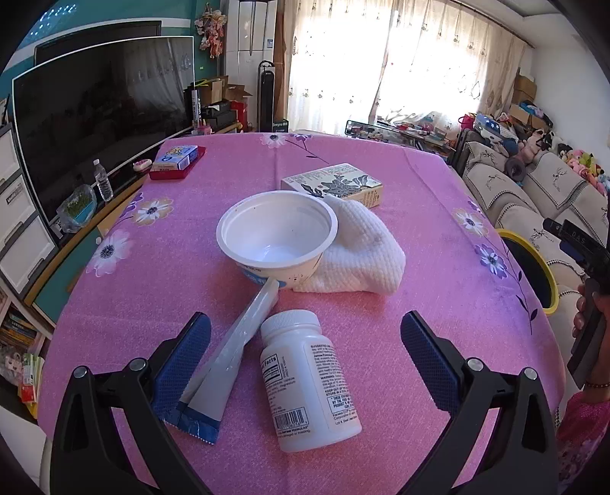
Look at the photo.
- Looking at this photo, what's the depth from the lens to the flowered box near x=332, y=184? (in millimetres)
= 271
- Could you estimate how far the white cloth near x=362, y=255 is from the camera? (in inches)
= 7.3
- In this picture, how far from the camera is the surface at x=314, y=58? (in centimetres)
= 198.4
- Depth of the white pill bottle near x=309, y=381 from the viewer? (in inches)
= 4.1
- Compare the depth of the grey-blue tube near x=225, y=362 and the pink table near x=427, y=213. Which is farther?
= pink table
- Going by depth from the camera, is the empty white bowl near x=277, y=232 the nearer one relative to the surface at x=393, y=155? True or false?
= true
